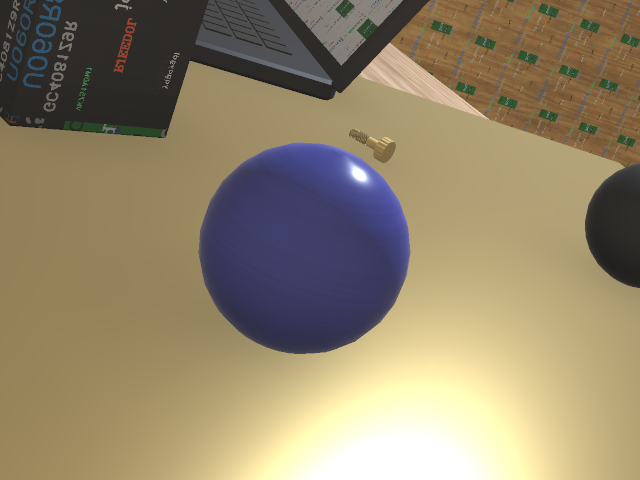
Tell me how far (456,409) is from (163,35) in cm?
18.5

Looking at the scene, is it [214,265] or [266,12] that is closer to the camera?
[214,265]

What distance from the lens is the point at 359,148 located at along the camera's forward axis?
0.483 metres

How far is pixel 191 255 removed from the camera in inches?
11.79

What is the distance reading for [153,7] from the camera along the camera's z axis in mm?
356

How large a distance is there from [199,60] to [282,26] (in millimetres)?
139

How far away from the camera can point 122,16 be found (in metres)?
0.349

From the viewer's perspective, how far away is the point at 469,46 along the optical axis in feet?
12.158

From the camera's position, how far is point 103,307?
0.826 feet

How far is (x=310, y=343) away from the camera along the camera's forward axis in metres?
0.245

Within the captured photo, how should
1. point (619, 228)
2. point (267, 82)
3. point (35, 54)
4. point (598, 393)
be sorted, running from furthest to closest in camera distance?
point (267, 82)
point (619, 228)
point (35, 54)
point (598, 393)

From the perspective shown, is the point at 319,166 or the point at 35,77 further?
the point at 35,77

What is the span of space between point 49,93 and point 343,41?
0.843 feet

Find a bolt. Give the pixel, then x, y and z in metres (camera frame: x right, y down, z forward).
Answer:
(379, 148), at (0.029, -0.045, 0.469)

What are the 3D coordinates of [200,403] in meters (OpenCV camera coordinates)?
(-0.028, 0.039, 0.227)

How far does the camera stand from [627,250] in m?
0.408

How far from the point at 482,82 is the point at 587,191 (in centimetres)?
329.0

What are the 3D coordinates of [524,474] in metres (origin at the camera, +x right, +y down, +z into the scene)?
(0.053, 0.061, 0.251)
